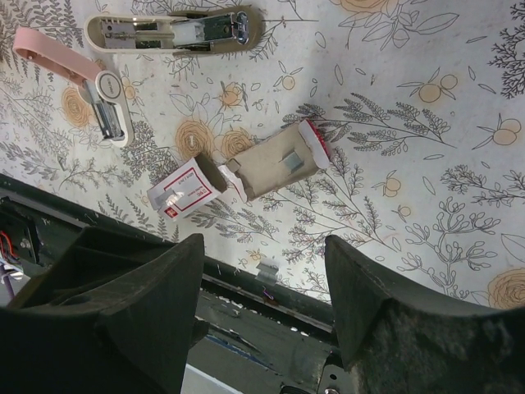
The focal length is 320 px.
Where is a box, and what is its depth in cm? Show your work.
Position in the image: (198, 182)
Edges: (174, 172), (198, 207)
Apparent span = √((198 - 174)² + (207 - 172)²) = 42 px
True span ≈ 3.6 cm
Distance from the camera = focal length · true span / apparent span = 320 · 3.6 / 42 = 27.4 cm
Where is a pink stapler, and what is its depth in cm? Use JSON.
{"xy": [101, 89], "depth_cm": 26.7}
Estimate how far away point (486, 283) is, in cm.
21.0
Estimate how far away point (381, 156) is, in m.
0.211
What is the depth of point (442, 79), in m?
0.183
